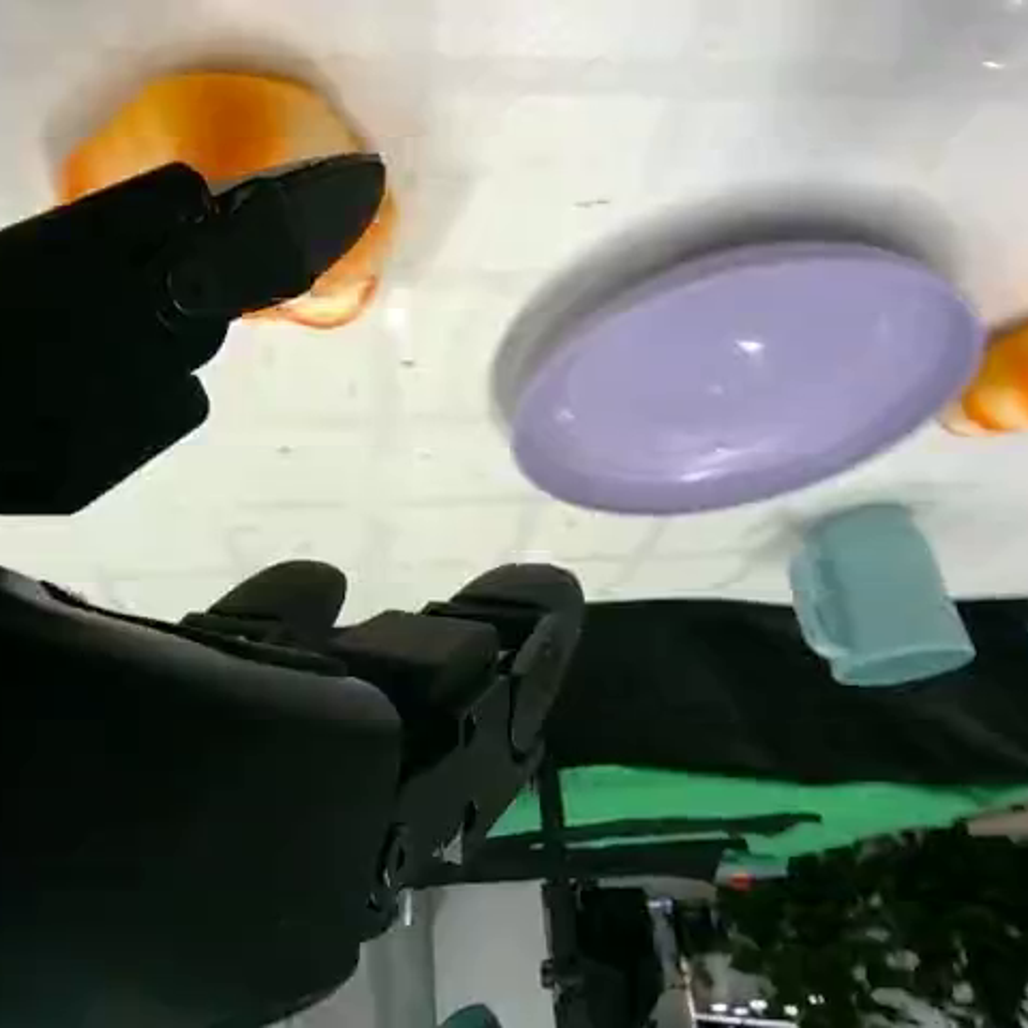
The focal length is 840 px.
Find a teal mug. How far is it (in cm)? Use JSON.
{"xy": [872, 605], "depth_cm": 50.2}
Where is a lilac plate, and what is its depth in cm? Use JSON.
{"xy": [752, 369], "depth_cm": 37.2}
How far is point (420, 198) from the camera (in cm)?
27.5
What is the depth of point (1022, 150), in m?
0.279
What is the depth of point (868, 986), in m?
3.516
